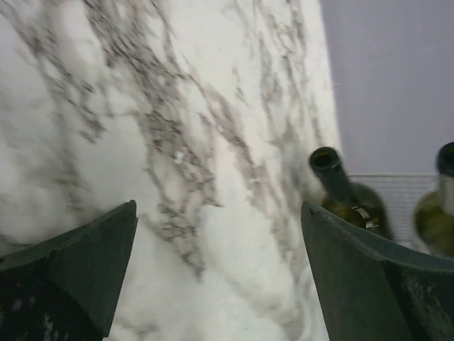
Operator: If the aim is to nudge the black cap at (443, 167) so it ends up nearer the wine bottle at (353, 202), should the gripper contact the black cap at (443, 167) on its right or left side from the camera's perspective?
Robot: Right
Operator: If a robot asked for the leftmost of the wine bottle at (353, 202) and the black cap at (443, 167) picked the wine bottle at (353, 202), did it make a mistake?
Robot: No
